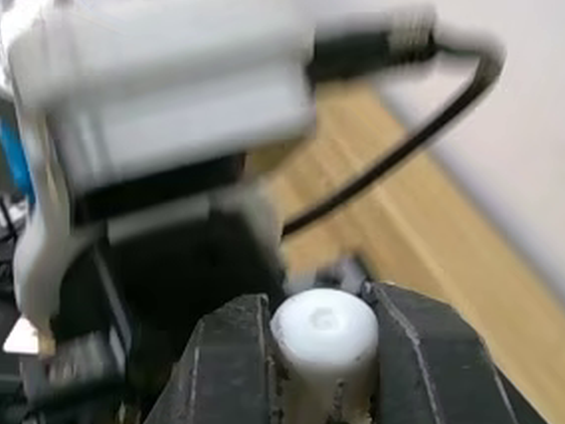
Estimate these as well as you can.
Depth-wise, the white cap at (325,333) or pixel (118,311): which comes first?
white cap at (325,333)
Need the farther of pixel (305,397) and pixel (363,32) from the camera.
pixel (363,32)
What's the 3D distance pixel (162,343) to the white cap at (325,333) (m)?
0.064
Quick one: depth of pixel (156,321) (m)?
0.149
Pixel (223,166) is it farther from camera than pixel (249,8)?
Yep
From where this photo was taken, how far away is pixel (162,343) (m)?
0.147
